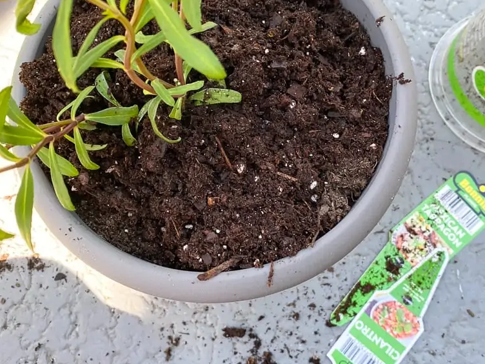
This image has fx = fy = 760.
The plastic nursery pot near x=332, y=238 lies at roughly 0.466 m from the camera.
